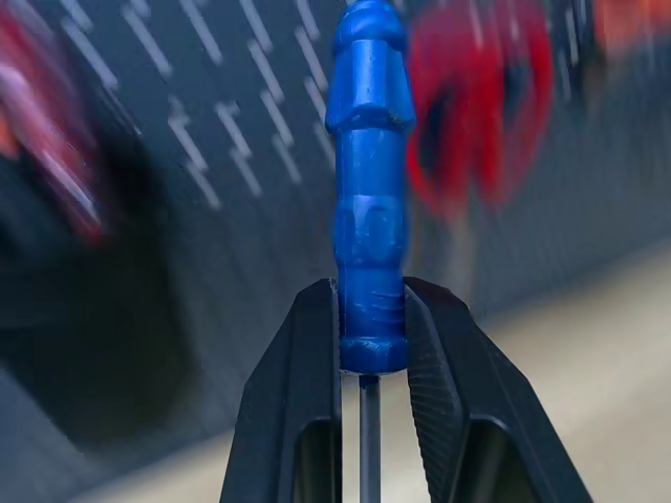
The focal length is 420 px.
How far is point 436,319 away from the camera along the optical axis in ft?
0.25

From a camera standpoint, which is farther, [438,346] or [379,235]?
[379,235]

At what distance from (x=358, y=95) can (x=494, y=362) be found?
0.213 feet

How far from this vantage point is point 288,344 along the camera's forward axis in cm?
7.4

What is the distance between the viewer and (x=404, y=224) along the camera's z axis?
0.324 ft

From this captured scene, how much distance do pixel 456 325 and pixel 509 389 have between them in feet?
0.05

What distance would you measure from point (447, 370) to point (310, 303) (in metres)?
0.03

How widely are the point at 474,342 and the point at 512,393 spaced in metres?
0.01

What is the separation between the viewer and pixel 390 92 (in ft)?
0.32

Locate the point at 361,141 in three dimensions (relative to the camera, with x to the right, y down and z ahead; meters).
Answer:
(0.006, -0.026, 0.097)

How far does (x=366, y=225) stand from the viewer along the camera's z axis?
94 millimetres

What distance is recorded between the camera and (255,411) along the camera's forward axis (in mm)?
62

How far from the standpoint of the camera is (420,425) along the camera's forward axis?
0.08m

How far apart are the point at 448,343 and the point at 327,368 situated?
0.02 m

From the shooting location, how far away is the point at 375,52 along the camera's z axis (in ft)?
0.33

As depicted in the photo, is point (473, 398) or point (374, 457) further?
point (374, 457)

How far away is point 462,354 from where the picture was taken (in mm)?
68

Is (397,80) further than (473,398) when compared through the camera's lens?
Yes

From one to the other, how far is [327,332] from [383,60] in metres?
0.07

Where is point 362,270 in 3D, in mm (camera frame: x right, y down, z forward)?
(6, 4, 95)

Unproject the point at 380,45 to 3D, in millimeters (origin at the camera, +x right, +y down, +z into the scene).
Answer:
(11, -50, 100)
